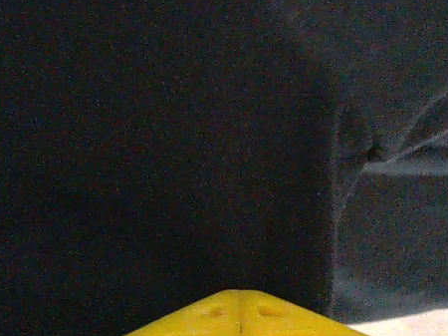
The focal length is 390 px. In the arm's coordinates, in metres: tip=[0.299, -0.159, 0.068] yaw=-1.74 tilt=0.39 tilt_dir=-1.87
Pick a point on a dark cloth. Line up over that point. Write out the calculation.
Dark cloth: at (124, 123)
Going straight down, the gripper lands at: (215, 262)
Error right in the picture ≈ -0.016 m
Error up in the picture ≈ 0.037 m
Picture right, in the arm's axes = (cos(yaw), sin(yaw)) = (cos(-1.74), sin(-1.74)) = (-0.168, -0.986)
Picture up, in the arm's axes = (-sin(yaw), cos(yaw)) = (0.986, -0.168)
Move = error right × picture right + error up × picture up = -0.016 × (-0.168, -0.986) + 0.037 × (0.986, -0.168) = (0.039, 0.010) m
Goal = tip + move = (0.299, -0.159) + (0.039, 0.010) = (0.338, -0.149) m
Length of the move = √(0.039² + 0.010²) = 0.040 m
Lined up already (within 0.02 m)? 0.040 ≥ 0.02, so no
